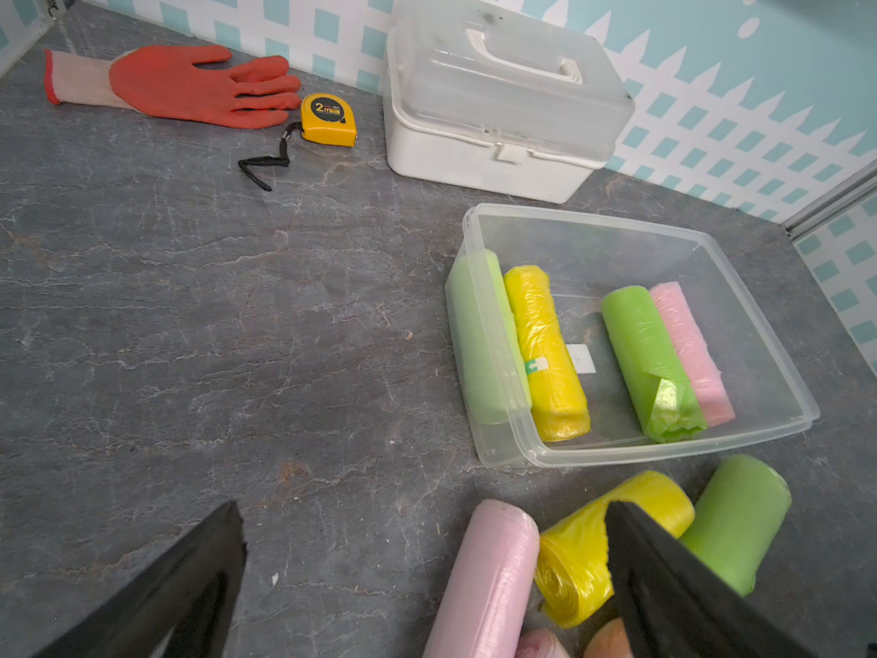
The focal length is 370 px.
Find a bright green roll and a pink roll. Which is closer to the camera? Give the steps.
Bright green roll: at (651, 366), depth ≈ 35.0 cm
Pink roll: at (479, 618), depth ≈ 21.0 cm
Comparison: 21.0 < 35.0
Closer: pink roll
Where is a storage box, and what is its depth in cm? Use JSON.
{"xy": [596, 254], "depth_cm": 38.4}
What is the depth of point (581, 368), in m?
0.37
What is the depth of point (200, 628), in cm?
8.4
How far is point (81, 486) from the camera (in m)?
0.22
